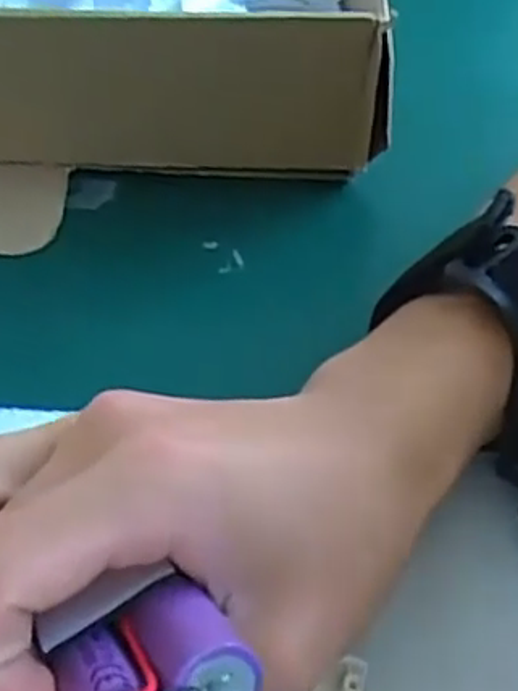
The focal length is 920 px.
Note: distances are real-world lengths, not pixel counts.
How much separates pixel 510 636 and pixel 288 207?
0.204 meters

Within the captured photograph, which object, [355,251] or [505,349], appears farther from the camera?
[355,251]

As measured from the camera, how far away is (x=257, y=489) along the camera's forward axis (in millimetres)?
189

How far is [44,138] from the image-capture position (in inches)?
14.78

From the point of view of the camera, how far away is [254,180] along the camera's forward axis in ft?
1.275

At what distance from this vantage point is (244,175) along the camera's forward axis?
0.388 metres

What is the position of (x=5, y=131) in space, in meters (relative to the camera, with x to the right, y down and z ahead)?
(-0.104, -0.088, 0.373)

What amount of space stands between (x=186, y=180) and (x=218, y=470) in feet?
0.735

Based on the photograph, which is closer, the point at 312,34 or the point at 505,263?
the point at 505,263

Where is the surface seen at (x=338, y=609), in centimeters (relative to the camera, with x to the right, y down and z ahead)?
(1.7, 5.7, 20.1)

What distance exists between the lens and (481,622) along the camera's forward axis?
250mm

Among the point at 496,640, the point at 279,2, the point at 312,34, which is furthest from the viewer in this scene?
the point at 279,2

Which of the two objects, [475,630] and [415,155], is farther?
[415,155]

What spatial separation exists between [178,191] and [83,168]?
4.1 cm

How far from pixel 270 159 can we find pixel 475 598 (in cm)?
20.0

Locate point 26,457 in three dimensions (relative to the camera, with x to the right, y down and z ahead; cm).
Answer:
(-5.2, 2.5, 20.6)

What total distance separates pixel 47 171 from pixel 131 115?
0.048 meters

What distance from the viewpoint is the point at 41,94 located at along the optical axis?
359 millimetres

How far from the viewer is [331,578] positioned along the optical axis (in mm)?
200

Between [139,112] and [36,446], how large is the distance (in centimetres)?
19.5

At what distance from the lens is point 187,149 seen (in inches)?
14.88

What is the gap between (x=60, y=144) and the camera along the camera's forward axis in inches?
14.87

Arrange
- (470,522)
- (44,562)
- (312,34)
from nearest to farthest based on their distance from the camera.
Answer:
1. (44,562)
2. (470,522)
3. (312,34)
